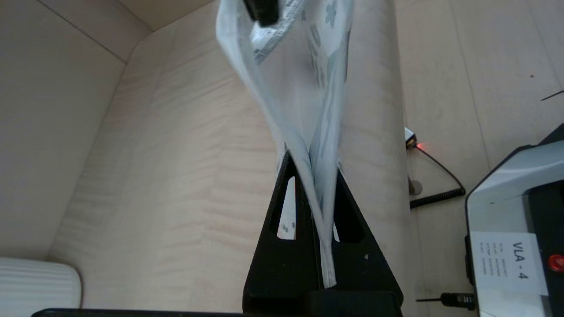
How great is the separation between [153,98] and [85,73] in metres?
0.124

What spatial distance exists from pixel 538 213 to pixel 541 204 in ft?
0.059

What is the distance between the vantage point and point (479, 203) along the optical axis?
0.578 metres

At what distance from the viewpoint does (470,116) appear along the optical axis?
87.1 cm

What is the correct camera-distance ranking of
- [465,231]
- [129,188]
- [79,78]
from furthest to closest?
1. [465,231]
2. [79,78]
3. [129,188]

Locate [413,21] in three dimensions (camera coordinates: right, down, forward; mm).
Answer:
(501, -550, 1101)

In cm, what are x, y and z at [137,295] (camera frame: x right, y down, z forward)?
(-11.3, 10.1, 22.1)

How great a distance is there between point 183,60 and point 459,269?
2.517 feet

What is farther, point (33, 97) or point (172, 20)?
point (172, 20)

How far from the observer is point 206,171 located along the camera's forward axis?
0.239 metres

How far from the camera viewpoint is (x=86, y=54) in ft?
1.240

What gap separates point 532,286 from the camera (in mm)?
499

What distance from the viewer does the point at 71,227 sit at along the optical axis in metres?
0.315

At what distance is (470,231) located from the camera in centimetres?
58.0

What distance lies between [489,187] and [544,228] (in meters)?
0.108

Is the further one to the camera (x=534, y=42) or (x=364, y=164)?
(x=534, y=42)

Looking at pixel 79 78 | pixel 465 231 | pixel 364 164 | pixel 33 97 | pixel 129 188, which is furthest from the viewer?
pixel 465 231

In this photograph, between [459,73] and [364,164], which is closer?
[364,164]

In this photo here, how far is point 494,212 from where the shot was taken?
0.569m

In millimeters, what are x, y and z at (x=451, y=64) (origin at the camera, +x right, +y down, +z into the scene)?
(567, -339, 963)

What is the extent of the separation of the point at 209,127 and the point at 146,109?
0.407 ft

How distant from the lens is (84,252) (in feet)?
0.926

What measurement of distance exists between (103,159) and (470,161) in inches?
35.05
